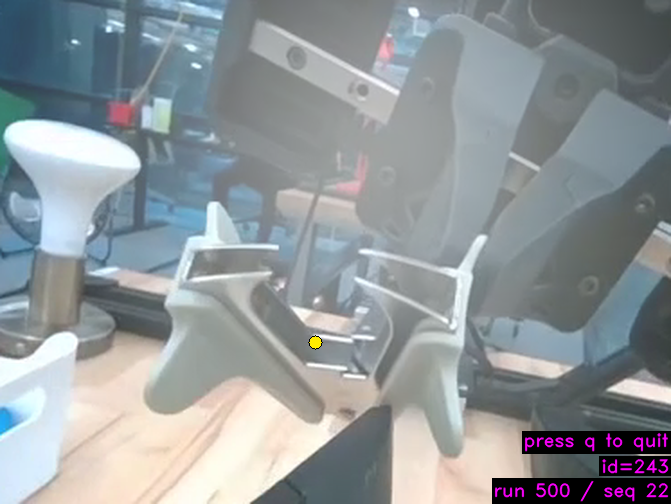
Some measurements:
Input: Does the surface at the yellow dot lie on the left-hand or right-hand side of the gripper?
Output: left
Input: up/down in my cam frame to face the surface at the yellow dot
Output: up
